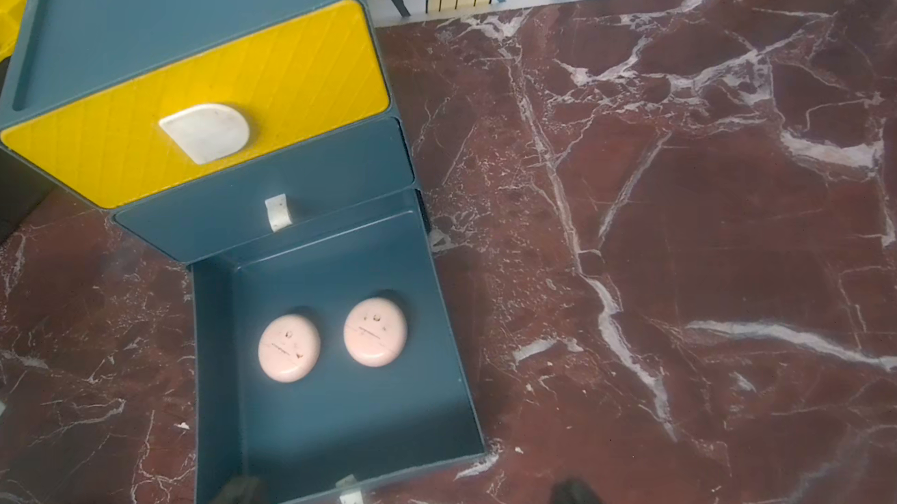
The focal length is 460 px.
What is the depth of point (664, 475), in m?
0.295
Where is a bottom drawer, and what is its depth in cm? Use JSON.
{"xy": [379, 425], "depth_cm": 34.3}
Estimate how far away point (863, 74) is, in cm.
38.0
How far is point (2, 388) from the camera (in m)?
0.430
